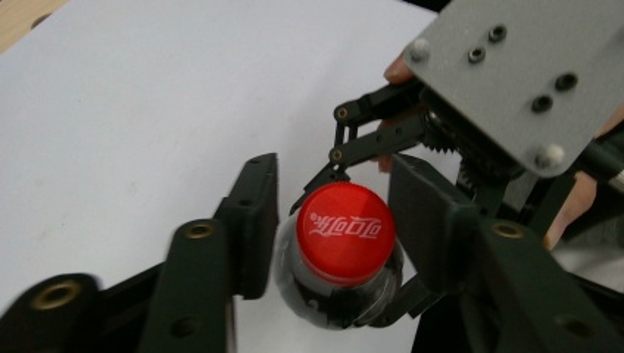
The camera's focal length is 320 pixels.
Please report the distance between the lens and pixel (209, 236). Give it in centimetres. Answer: 7.3 centimetres.
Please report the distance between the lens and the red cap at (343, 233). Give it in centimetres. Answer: 9.1 centimetres.
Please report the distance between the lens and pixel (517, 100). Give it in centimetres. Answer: 9.6 centimetres.
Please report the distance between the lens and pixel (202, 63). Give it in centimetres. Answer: 35.6 centimetres.
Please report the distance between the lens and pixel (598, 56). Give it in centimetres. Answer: 8.9 centimetres.
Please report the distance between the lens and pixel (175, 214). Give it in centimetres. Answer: 28.3 centimetres.
